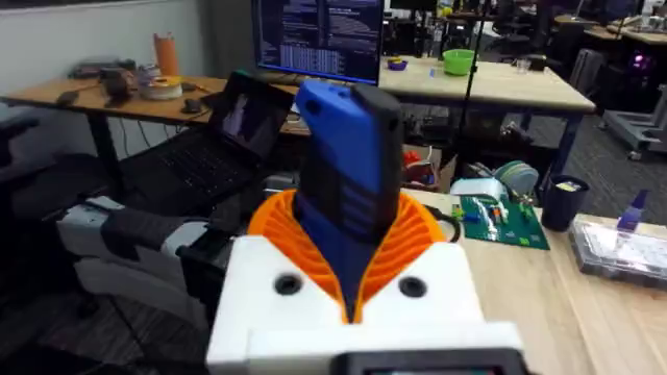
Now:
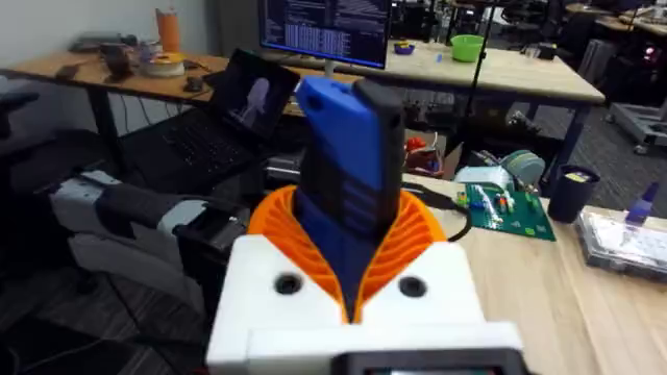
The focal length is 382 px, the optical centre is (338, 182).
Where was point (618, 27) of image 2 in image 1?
[606, 37]
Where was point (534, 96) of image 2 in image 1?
[527, 106]
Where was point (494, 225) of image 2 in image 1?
[489, 236]
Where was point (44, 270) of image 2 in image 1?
[45, 295]
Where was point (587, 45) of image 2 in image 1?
[577, 55]
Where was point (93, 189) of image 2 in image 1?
[98, 214]
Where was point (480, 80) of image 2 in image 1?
[473, 93]
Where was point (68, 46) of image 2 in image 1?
[68, 72]
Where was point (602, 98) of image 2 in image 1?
[593, 106]
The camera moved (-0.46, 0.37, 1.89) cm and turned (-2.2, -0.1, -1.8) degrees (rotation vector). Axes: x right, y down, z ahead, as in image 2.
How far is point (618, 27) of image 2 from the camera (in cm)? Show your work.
Match in image 1: (606, 37)
Lens distortion: small
With the camera's turn undone = (606, 37) rotated by (2.2, 0.1, 1.8) degrees = (616, 28)
Disparity in x = 616 - 618 = -2 px, too small to triangulate
Estimated depth: about 482.6 cm
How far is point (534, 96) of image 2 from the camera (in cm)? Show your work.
Match in image 1: (527, 106)
Lens distortion: small
With the camera's turn undone = (527, 106) rotated by (2.2, 0.1, 1.8) degrees = (532, 97)
Disparity in x = 532 - 534 = -2 px, too small to triangulate
Estimated depth: about 209.0 cm
